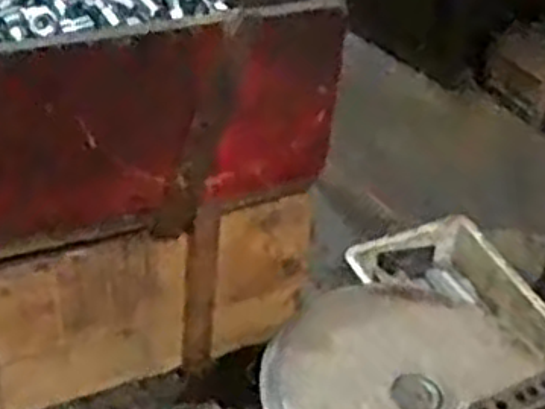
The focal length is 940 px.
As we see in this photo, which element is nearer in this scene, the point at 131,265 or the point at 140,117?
the point at 140,117

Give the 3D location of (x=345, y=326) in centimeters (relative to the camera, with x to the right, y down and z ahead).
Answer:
(4.7, 7.9, 63.1)

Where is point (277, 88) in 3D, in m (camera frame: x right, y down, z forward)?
(0.003, -0.077, 0.629)

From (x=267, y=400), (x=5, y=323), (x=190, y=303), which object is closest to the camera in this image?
(x=267, y=400)

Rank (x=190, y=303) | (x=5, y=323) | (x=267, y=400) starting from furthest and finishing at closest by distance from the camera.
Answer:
1. (x=190, y=303)
2. (x=5, y=323)
3. (x=267, y=400)

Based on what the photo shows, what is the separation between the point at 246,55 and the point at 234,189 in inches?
4.45

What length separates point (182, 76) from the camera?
23.46 inches

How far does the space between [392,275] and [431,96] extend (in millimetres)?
1841

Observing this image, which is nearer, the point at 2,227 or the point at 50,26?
the point at 2,227

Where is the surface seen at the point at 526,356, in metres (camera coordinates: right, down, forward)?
(0.163, 0.098, 0.632)

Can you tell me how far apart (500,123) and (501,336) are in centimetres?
206.7

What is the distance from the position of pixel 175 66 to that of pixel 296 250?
0.721ft

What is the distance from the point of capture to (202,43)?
582 mm

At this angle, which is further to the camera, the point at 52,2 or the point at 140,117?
the point at 52,2

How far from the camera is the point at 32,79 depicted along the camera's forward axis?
1.805ft

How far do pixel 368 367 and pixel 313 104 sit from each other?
7.12 inches

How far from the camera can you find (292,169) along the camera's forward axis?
0.686 metres

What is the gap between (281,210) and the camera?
0.713 meters

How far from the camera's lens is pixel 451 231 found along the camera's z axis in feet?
2.883

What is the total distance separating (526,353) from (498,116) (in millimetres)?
2040

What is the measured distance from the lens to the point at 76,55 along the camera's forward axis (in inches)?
21.80

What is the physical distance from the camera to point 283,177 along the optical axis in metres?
0.686

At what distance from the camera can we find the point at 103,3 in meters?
0.695
